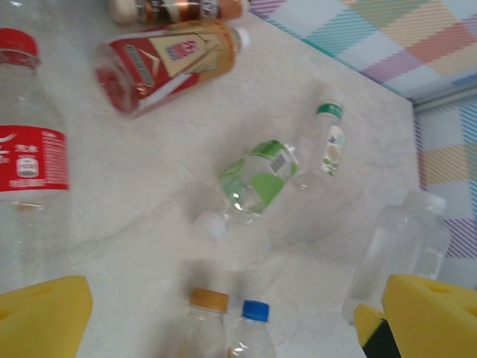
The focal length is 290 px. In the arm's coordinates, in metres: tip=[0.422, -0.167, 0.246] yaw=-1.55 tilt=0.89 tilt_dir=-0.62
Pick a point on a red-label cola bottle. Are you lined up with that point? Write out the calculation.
Red-label cola bottle: at (33, 164)
Going straight down, the gripper lands at: (91, 261)
Offset right in the picture ≈ -0.055 m
Offset up in the picture ≈ 0.070 m
Picture right, in the arm's axes = (cos(yaw), sin(yaw)) = (cos(-1.55), sin(-1.55)) = (0.021, -1.000)
Picture up, in the arm's axes = (-sin(yaw), cos(yaw)) = (1.000, 0.021)
Move = offset right × picture right + offset up × picture up = -0.055 × (0.021, -1.000) + 0.070 × (1.000, 0.021) = (0.069, 0.056) m
Target = tip + move = (0.422, -0.167) + (0.069, 0.056) = (0.491, -0.111) m
Distance to move = √(0.069² + 0.056²) = 0.089 m
Lined up (within 0.02 m)? 0.089 ≥ 0.02, so no
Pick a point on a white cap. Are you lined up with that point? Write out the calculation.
White cap: at (209, 220)
Going straight down, the gripper lands at: (91, 261)
Offset right in the picture ≈ 0.101 m
Offset up in the picture ≈ 0.040 m
Picture right, in the arm's axes = (cos(yaw), sin(yaw)) = (cos(-1.55), sin(-1.55)) = (0.021, -1.000)
Picture up, in the arm's axes = (-sin(yaw), cos(yaw)) = (1.000, 0.021)
Move = offset right × picture right + offset up × picture up = 0.101 × (0.021, -1.000) + 0.040 × (1.000, 0.021) = (0.042, -0.100) m
Target = tip + move = (0.422, -0.167) + (0.042, -0.100) = (0.464, -0.267) m
Distance to move = √(0.042² + (-0.100)²) = 0.108 m
Lined up (within 0.02 m)? 0.108 ≥ 0.02, so no
